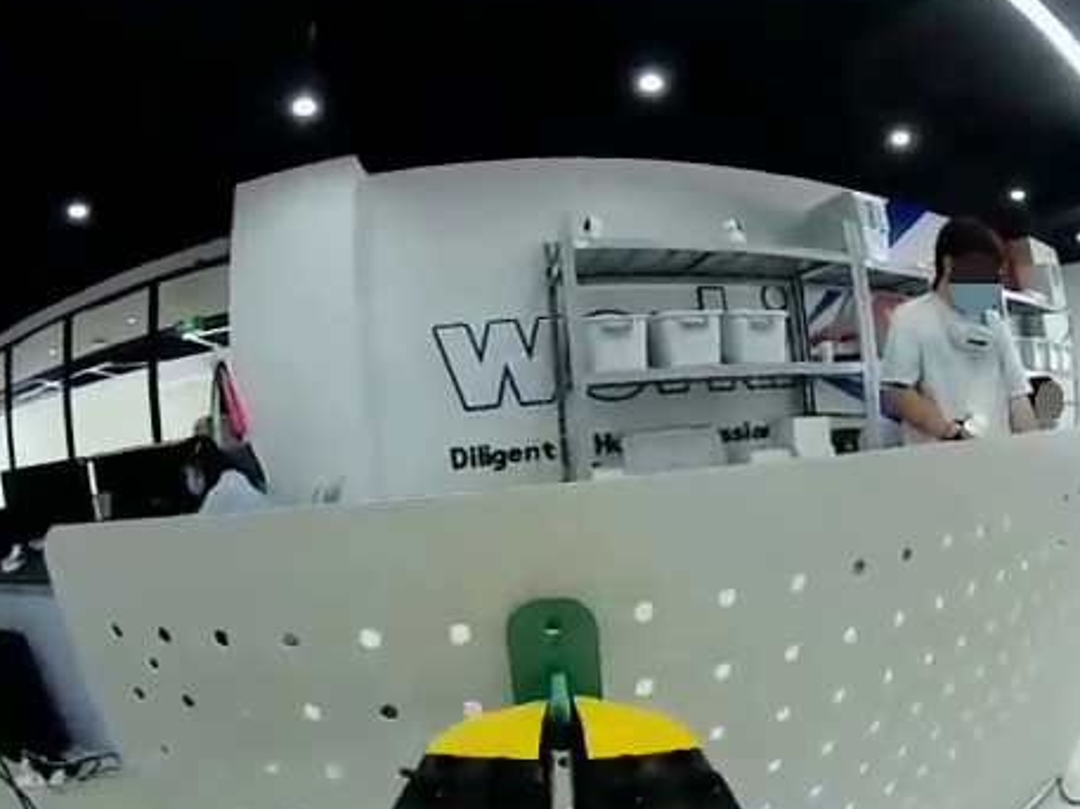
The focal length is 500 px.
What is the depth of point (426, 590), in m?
0.128
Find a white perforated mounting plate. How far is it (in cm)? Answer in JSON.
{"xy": [847, 646], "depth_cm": 14.6}
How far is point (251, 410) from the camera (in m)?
2.139
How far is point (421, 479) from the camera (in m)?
2.532
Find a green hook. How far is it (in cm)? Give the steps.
Location: (551, 656)
Endpoints: (512, 671), (599, 661)
Apparent size = √((599 - 512)² + (671 - 661)²) = 88 px
Real size ≈ 2.4 cm
Distance = focal length · real size / apparent size = 500 · 2.4 / 88 = 13.6 cm
